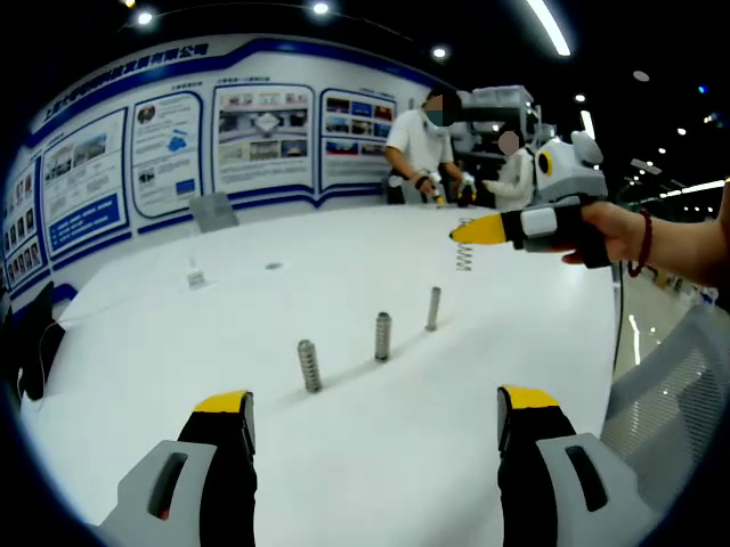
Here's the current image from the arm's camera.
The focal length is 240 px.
As far as I can tell, pixel <470, 119> is 2263 mm from the camera.
distance from pixel <470, 119> to pixel <217, 287> is roughly 3085 mm
Looking at pixel <399, 459> and pixel <359, 285>, the camera sits closer to pixel <399, 459>.
In camera coordinates, pixel <217, 287> has a depth of 401 mm.
From the viewpoint of this photo, pixel <379, 136> is 2388 mm away.
